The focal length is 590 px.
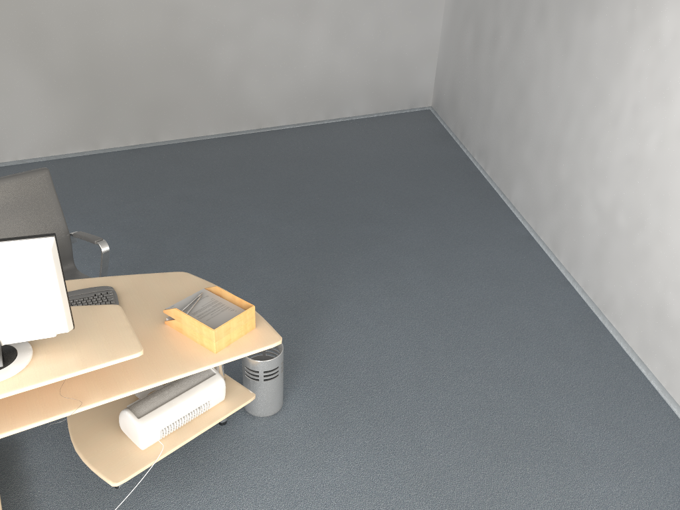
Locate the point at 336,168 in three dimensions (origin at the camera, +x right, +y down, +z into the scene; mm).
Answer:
(-38, -905, 6153)

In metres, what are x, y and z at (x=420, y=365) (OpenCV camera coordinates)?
(0.47, 0.65, 3.46)

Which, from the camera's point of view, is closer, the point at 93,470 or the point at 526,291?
the point at 93,470

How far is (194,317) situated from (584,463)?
6.56ft

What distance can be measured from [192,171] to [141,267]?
1.86m

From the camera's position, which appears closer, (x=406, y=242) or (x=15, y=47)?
(x=406, y=242)

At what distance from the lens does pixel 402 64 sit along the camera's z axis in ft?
25.5

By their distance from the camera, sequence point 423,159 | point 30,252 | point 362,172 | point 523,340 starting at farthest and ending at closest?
point 423,159, point 362,172, point 523,340, point 30,252

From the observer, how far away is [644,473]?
2.85m

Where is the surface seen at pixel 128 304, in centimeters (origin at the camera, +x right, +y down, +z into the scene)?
(-93, 22, 258)

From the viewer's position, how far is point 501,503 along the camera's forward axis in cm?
265

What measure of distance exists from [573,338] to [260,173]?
3.42 meters

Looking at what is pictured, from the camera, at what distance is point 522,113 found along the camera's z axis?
5.28 metres

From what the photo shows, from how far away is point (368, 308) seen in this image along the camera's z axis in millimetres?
3944

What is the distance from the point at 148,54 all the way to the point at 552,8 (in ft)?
12.8

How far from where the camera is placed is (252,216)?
5.07 metres

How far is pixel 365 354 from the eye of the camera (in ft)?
11.5

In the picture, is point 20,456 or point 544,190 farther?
point 544,190

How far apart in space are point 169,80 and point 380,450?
4821 millimetres

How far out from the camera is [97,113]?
236 inches

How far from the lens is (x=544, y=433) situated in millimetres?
3037

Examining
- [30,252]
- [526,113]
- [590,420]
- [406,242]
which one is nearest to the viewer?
[30,252]

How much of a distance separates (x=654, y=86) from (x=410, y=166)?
307 centimetres
